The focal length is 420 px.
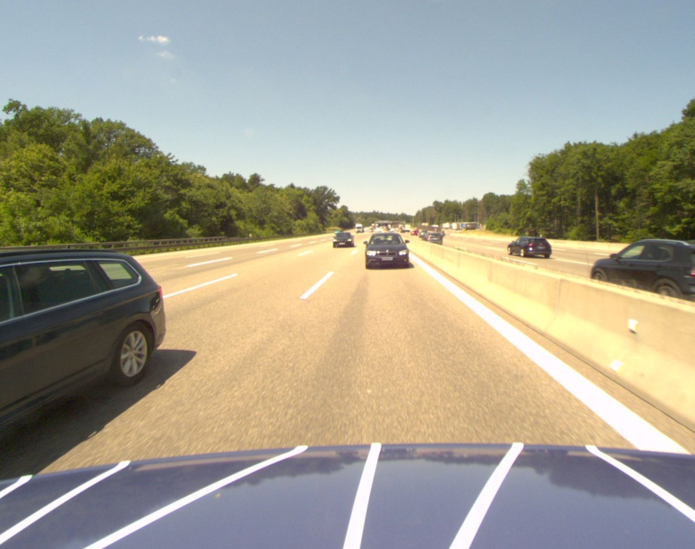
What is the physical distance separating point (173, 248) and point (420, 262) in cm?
2859

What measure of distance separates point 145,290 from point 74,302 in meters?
0.81

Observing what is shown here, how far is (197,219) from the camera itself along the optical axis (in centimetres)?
5887

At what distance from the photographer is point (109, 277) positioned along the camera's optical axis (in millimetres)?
4623

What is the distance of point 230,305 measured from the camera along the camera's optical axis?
10.1 metres

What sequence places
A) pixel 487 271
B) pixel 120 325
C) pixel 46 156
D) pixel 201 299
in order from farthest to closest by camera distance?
pixel 46 156
pixel 201 299
pixel 487 271
pixel 120 325

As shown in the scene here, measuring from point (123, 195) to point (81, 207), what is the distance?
23.6 ft

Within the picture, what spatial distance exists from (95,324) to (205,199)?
57.8 meters

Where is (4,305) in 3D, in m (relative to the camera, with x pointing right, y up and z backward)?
(-2.63, -0.22, -3.49)

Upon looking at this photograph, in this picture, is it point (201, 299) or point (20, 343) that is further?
point (201, 299)

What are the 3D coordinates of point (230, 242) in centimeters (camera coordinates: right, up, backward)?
(-1483, 436, -5489)

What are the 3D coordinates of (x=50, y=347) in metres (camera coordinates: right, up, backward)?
(-2.24, -0.53, -3.45)

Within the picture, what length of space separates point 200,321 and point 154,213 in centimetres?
4336

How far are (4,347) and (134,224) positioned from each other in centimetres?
4394

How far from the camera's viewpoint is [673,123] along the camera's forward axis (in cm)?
6052

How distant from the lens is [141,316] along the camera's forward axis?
4856 millimetres

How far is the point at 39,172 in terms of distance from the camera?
4797 centimetres

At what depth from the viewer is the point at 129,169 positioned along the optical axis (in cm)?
4685

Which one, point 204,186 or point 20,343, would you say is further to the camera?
point 204,186

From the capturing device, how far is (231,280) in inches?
600

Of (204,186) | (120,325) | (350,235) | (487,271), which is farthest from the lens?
(204,186)

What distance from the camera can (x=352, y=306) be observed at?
30.8ft

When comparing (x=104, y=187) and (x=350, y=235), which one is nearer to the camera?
(x=350, y=235)
